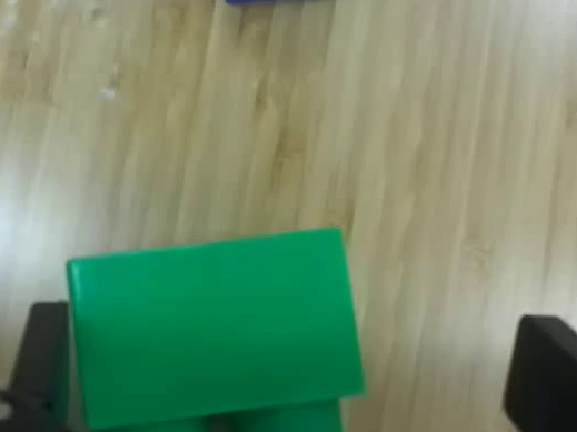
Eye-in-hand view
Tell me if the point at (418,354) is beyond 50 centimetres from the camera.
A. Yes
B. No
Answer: B
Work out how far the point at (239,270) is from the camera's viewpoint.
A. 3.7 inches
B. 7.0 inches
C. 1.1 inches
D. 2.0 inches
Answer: B
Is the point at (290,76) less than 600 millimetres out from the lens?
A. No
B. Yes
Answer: B
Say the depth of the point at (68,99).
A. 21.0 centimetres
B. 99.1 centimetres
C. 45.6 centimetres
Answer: A
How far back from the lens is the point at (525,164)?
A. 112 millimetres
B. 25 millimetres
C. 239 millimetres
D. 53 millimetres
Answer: C
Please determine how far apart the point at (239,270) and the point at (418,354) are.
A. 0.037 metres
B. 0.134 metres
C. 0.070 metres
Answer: C
